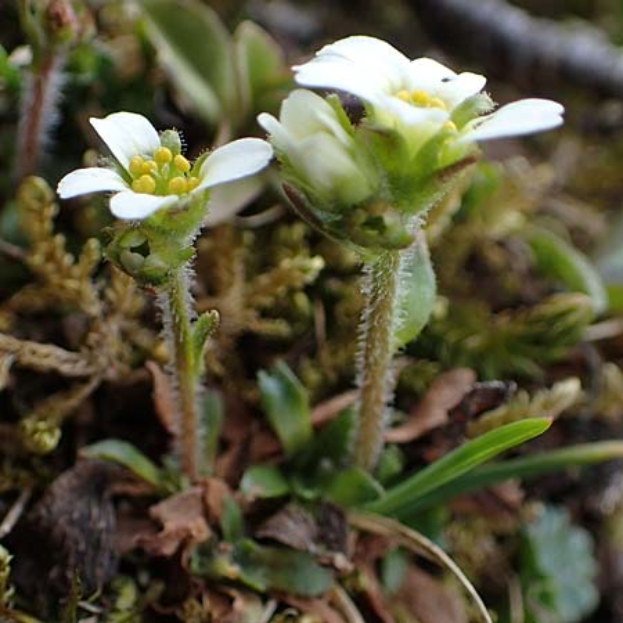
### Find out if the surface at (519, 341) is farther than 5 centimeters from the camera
yes

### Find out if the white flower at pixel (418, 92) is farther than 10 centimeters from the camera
no

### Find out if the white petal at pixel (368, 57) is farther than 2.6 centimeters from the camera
yes

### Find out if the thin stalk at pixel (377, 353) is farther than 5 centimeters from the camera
yes

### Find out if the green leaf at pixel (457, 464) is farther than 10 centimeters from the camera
no

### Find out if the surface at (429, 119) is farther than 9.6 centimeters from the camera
no

